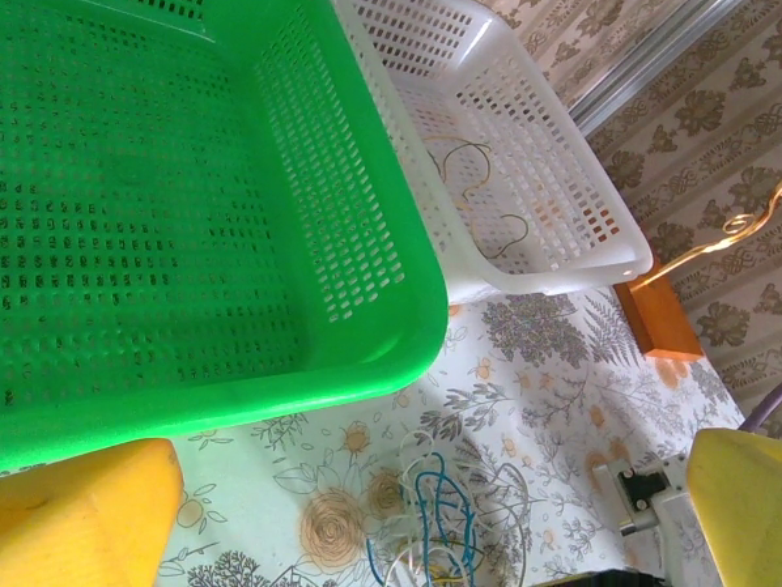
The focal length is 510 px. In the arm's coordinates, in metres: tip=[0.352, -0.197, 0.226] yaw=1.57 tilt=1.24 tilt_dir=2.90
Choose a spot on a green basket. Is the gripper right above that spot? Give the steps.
Green basket: pixel (219, 260)
Going straight down, the gripper lands: below the image
Error right in the image ≈ -0.027 m
Error up in the image ≈ 0.184 m
Image right, in the arm's axes = (cos(yaw), sin(yaw)) = (cos(1.57), sin(1.57)) = (0.001, 1.000)
Image up, in the arm's axes = (-sin(yaw), cos(yaw)) = (-1.000, 0.001)
Move = error right · image right + error up · image up = -0.027 · (0.001, 1.000) + 0.184 · (-1.000, 0.001) = (-0.184, -0.027) m
Target = tip + move = (0.352, -0.197) + (-0.184, -0.027) = (0.168, -0.224) m
Distance to move = √((-0.184)² + (-0.027)²) = 0.186 m
Lined up (within 0.02 m)? 0.186 ≥ 0.02, so no
